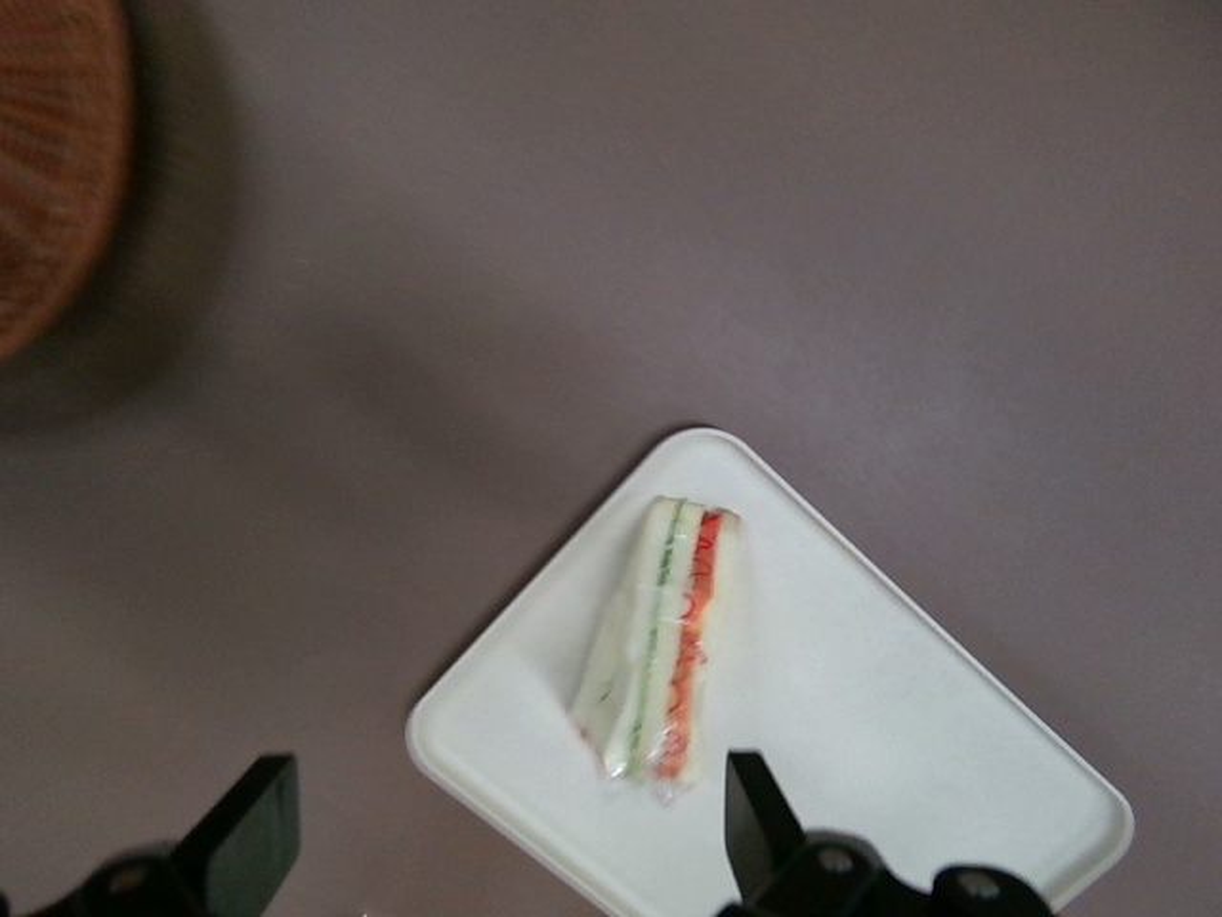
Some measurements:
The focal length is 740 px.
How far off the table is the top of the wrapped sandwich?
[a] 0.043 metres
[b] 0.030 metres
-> [a] 0.043 metres
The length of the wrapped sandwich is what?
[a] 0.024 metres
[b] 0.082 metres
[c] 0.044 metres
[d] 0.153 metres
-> [d] 0.153 metres
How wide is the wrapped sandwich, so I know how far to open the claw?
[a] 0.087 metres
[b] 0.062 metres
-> [b] 0.062 metres
